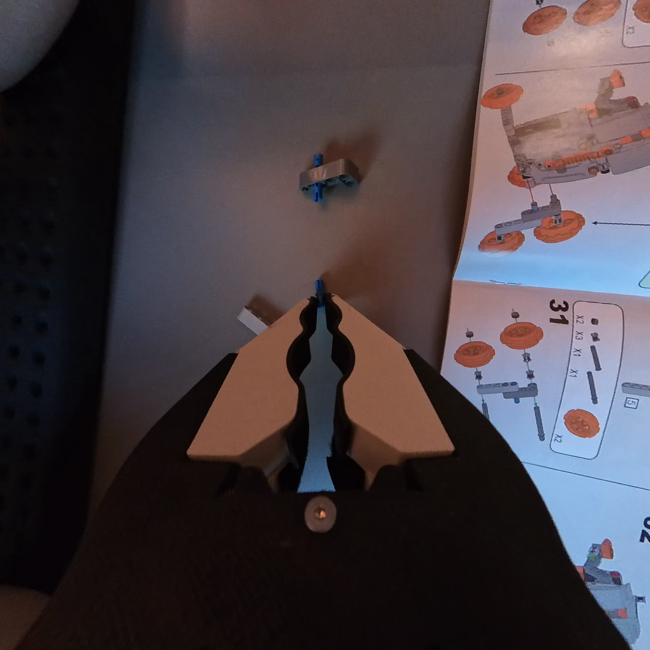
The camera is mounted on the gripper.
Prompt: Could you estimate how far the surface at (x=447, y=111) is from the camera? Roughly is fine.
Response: Approx. 5 in

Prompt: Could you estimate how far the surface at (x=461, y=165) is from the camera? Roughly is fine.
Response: Approx. 5 in

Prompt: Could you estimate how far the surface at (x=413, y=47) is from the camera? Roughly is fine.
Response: Approx. 6 in

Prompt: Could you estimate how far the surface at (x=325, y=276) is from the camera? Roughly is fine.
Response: Approx. 6 in

